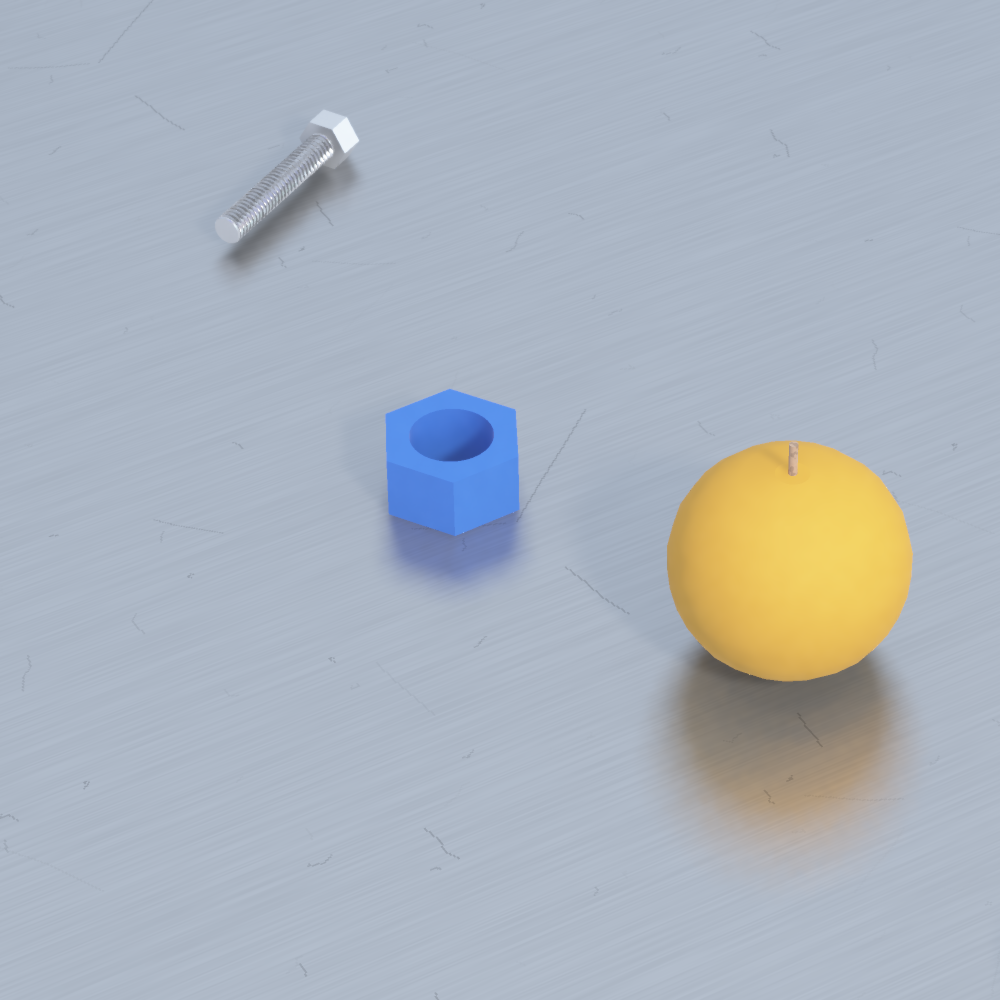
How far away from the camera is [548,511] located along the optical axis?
1.166 m

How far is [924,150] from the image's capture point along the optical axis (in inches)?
51.47

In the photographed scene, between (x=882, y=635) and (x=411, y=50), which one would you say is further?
(x=411, y=50)

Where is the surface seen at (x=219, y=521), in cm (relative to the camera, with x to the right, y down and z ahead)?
(-8.2, 0.6, 116.5)

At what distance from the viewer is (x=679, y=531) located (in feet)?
3.570

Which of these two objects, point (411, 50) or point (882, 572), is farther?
point (411, 50)

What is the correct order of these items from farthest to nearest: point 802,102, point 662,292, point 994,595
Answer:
1. point 802,102
2. point 662,292
3. point 994,595

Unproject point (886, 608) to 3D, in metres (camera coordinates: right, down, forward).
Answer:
(0.105, 0.030, 1.080)

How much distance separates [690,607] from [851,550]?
48 mm

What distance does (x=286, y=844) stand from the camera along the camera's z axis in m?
1.060

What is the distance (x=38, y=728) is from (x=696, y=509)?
0.629ft

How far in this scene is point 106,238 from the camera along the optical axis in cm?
127.7

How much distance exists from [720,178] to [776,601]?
0.871 ft

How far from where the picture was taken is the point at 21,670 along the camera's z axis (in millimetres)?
1116

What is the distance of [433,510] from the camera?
3.792ft

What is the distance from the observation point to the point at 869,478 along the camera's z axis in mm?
1086

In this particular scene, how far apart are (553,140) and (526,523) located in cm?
19.9

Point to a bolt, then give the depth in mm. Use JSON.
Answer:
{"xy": [314, 152], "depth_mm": 1293}
